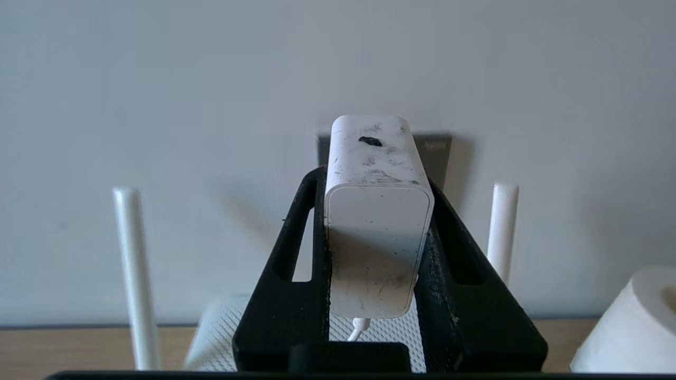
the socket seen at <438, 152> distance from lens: 236 mm
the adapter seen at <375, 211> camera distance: 94 mm
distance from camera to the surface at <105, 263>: 290 mm
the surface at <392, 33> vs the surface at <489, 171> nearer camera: The surface at <392, 33>
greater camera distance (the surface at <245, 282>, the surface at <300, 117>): The surface at <245, 282>
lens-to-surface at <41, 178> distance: 249 mm
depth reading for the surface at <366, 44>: 217 mm
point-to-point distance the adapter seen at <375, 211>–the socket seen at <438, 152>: 157 mm
